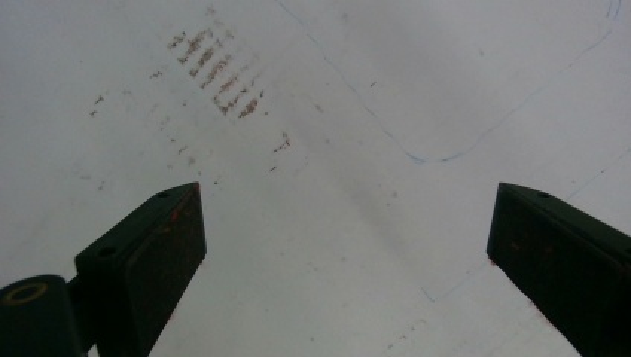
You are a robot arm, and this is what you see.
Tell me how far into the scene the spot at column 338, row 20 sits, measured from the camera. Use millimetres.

207 mm.

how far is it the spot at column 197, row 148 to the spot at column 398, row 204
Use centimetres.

14.0 cm.

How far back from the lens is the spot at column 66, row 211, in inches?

8.9 in.

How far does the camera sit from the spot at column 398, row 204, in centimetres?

21.7 cm.

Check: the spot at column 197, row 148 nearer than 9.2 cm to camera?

No.

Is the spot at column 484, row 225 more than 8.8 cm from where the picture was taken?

Yes.

